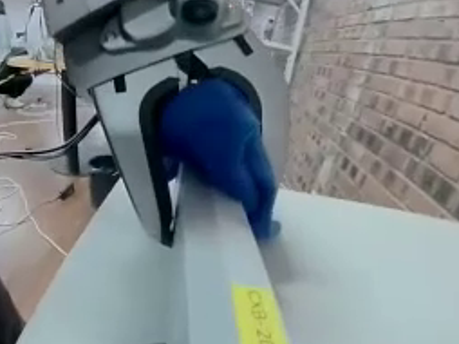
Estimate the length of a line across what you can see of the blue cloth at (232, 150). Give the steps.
Real size ≈ 7.4 cm
Edges: (175, 98), (276, 189)
Apparent size = √((276 - 175)² + (189 - 98)²) = 136 px
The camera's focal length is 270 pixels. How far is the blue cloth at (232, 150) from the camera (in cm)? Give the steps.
Distance = focal length · real size / apparent size = 270 · 7.4 / 136 = 14.7 cm
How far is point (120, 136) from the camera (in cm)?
13.6
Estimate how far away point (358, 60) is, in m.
0.914
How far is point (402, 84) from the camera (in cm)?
67.0
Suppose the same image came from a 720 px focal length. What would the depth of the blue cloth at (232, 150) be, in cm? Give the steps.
Distance = focal length · real size / apparent size = 720 · 7.4 / 136 = 39.2 cm
